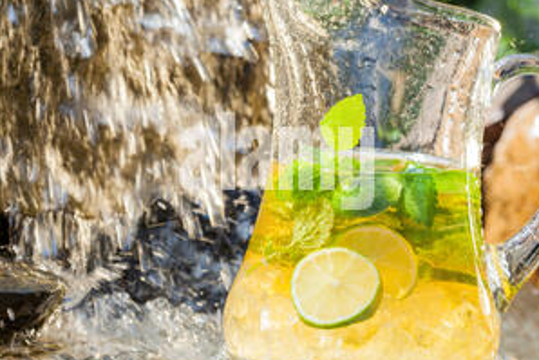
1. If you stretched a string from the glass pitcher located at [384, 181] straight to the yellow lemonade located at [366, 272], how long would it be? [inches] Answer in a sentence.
Measured point to point, the glass pitcher located at [384, 181] and the yellow lemonade located at [366, 272] are 2.0 inches apart.
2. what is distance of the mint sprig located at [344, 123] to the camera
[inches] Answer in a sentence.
The mint sprig located at [344, 123] has a depth from the camera of 34.9 inches.
